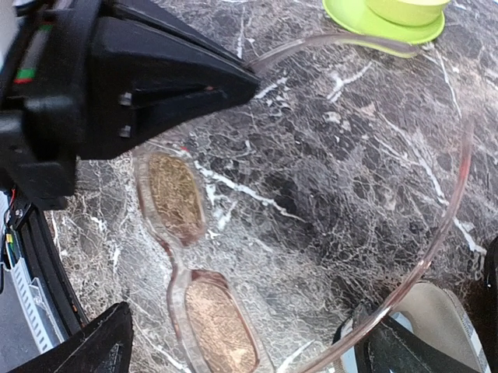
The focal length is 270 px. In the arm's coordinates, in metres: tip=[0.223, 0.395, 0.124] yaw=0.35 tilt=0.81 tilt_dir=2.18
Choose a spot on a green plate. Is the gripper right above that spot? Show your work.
Green plate: at (352, 15)
Spot straight below the gripper: (280, 297)
Gap right in the picture ≈ 0.109 m
Gap up in the picture ≈ 0.290 m
Picture right, in the arm's axes = (cos(yaw), sin(yaw)) = (cos(0.35), sin(0.35)) = (0.939, 0.343)
Picture up, in the arm's axes = (-sin(yaw), cos(yaw)) = (-0.343, 0.939)
Move = gap right × picture right + gap up × picture up = 0.109 × (0.939, 0.343) + 0.290 × (-0.343, 0.939) = (0.003, 0.310) m
New position = tip + move = (0.223, 0.395) + (0.003, 0.310) = (0.226, 0.705) m
Length of the move = √(0.003² + 0.310²) = 0.310 m
Lined up (within 0.02 m)? 0.310 ≥ 0.02, so no
